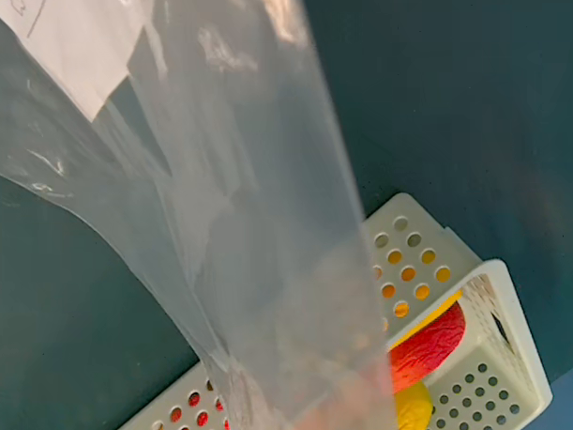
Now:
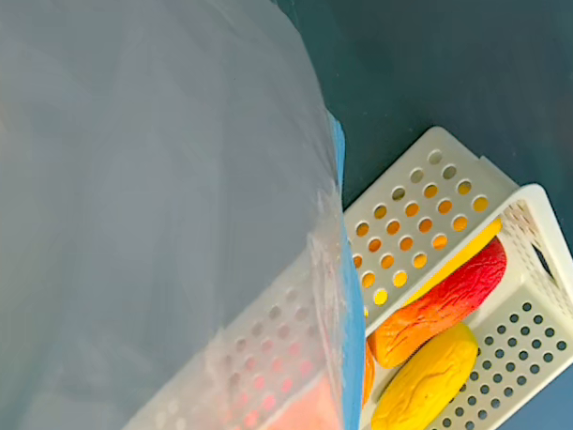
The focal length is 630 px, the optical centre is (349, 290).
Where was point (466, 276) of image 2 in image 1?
[425, 339]
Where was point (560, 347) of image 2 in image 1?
[513, 410]
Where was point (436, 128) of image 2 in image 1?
[402, 194]
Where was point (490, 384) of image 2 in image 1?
out of view
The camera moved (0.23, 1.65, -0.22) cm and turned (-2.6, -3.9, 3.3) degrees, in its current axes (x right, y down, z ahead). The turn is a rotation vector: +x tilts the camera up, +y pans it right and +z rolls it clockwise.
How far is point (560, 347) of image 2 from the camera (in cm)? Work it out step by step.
In image 1: (513, 410)
Lens distortion: small, but non-square pixels can throw off triangulation
Estimated depth ≈ 51.8 cm
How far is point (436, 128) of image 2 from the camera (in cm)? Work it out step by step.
In image 1: (402, 194)
Lens distortion: small, but non-square pixels can throw off triangulation
Estimated depth ≈ 36.9 cm
